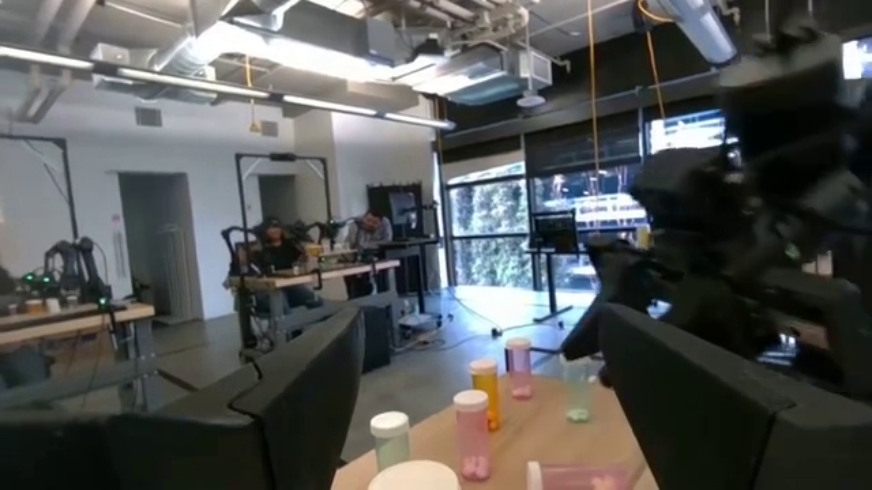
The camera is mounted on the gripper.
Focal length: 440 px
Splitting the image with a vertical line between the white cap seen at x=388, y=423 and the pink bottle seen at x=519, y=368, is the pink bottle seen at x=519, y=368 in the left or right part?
right
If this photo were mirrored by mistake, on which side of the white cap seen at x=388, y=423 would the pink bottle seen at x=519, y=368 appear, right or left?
left
